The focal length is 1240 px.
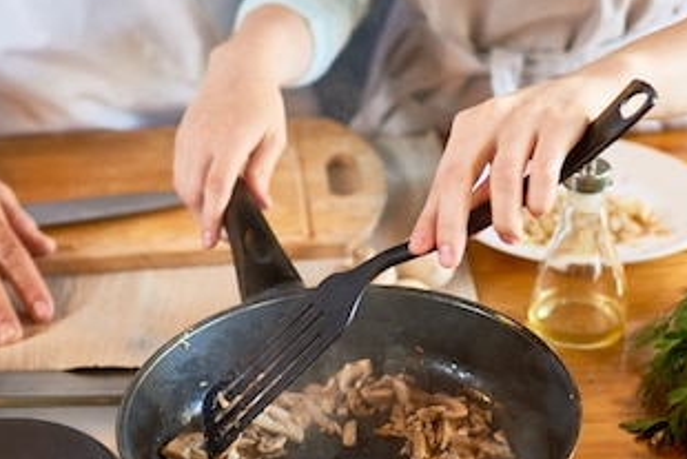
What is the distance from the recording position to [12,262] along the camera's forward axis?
1.16 metres

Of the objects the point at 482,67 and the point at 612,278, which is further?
the point at 482,67

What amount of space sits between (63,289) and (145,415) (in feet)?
1.12

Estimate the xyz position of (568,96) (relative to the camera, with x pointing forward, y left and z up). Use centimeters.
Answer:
(90, -16, 10)

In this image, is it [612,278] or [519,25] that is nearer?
[612,278]

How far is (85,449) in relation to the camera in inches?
37.0

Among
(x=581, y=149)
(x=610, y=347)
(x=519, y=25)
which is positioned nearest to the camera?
(x=581, y=149)

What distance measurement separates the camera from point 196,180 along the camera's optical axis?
1090 mm

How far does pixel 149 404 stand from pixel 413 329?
225 millimetres

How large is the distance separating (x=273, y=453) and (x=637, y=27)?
709mm

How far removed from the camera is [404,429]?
93 cm

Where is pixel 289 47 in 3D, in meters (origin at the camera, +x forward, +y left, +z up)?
(1.25, 0.05, 0.18)

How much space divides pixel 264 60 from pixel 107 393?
1.17 feet

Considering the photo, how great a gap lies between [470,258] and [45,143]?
0.56 metres

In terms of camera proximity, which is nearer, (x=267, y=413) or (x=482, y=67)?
(x=267, y=413)

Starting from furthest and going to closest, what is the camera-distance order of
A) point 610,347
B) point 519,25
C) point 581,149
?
point 519,25 → point 610,347 → point 581,149

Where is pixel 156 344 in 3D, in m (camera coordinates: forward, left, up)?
(1.11, 0.17, -0.10)

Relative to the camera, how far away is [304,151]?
1.40 meters

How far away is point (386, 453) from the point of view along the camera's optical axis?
0.92 metres

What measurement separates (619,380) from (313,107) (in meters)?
0.67

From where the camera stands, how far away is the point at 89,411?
103 centimetres

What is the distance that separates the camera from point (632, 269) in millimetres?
1194

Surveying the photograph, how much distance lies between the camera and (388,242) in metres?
1.28
